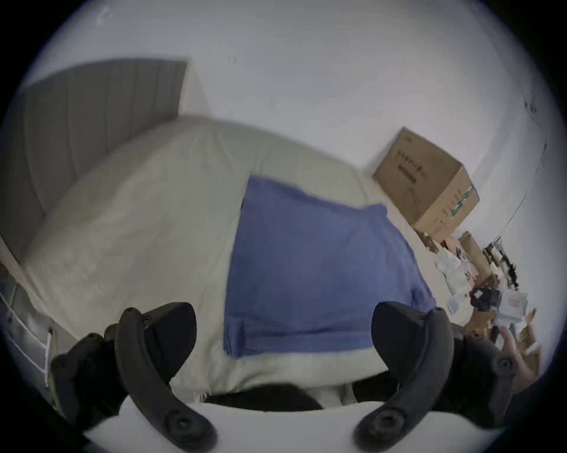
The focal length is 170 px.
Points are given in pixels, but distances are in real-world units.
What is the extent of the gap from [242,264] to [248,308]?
83 millimetres

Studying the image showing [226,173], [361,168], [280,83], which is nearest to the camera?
[226,173]

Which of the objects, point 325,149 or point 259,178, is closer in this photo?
point 259,178

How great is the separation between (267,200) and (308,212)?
123mm

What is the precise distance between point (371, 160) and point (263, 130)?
2.742ft

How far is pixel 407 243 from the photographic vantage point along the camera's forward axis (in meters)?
0.596

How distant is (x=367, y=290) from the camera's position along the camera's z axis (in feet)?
1.159

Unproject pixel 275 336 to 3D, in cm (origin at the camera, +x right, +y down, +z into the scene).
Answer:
(-1.2, 16.8, 22.4)

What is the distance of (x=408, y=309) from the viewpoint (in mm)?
62

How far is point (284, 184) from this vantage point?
54.2 centimetres

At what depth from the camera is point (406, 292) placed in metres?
0.397

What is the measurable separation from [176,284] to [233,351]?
0.136 m

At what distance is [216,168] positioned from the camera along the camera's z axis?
474mm

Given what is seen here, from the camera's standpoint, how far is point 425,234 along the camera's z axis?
0.841 m

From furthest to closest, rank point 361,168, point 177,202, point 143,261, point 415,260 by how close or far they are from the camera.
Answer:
1. point 361,168
2. point 415,260
3. point 177,202
4. point 143,261

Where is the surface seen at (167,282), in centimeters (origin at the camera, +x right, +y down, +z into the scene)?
(-18.6, 8.8, 21.8)

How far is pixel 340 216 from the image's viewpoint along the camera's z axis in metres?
0.534

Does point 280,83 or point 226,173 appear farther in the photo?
point 280,83

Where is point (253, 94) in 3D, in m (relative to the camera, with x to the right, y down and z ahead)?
(-0.181, -0.803, 0.798)

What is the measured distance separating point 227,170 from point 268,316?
429 mm

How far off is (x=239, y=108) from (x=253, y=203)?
83.1 cm

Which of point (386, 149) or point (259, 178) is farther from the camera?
point (386, 149)

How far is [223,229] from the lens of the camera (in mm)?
334
